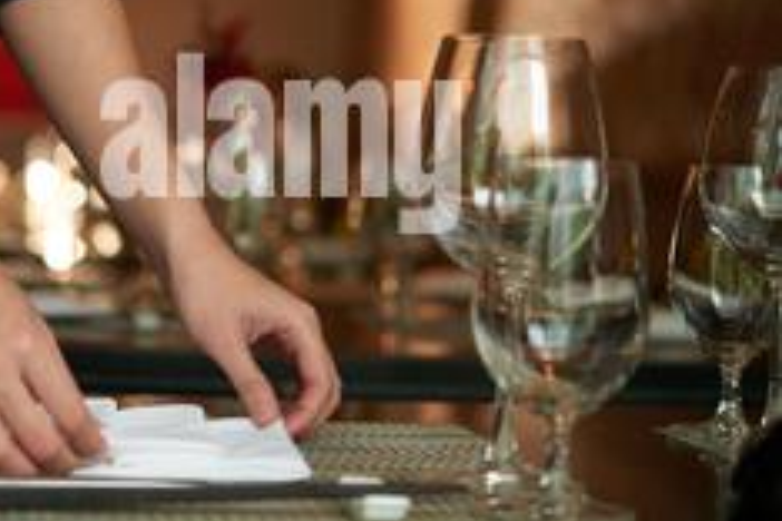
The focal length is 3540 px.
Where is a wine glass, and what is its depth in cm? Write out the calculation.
Location: (476, 141)
Opposite edges: (482, 485), (512, 38)
Size in pixels = √((512 − 482)² + (485 − 38)²) = 448 px
Actual size ≈ 22.8 cm
Distance = focal length × actual size ÷ size in pixels = 3540 × 22.8 ÷ 448 = 180.2 cm
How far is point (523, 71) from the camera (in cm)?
178.7
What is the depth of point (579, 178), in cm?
166.3
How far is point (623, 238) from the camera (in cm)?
163.7
